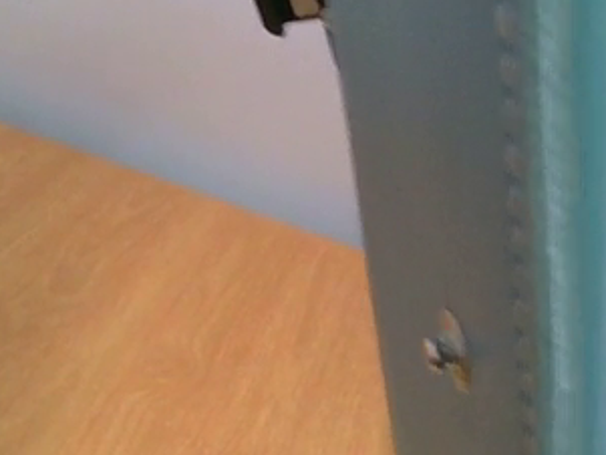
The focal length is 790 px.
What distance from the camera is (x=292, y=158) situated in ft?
2.635

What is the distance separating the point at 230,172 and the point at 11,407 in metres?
0.360

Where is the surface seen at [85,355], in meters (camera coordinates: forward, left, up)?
(0.585, 0.152, -0.091)

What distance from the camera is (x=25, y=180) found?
758mm

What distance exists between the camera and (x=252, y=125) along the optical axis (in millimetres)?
799

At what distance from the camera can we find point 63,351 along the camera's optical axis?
0.583 meters

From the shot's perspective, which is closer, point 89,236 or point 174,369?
point 174,369

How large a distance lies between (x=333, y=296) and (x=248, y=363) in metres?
0.128

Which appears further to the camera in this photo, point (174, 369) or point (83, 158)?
point (83, 158)

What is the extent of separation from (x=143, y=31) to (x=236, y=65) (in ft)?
0.306

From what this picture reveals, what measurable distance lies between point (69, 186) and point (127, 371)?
0.248 meters

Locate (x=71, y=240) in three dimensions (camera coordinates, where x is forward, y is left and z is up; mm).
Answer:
(696, 191, -12)

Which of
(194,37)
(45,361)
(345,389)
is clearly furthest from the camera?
(194,37)

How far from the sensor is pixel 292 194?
2.693 ft

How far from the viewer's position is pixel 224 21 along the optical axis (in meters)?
0.761

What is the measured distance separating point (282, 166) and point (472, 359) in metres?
0.725

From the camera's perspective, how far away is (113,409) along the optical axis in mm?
546

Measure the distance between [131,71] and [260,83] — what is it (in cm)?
12.9

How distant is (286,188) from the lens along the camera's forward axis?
2.687 ft

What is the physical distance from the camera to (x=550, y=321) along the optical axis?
0.073 m

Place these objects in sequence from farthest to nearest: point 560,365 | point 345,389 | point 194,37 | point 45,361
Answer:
point 194,37, point 345,389, point 45,361, point 560,365

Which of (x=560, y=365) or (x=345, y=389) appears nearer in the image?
(x=560, y=365)

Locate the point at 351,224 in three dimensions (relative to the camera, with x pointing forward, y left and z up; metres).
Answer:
(0.820, -0.051, 0.003)
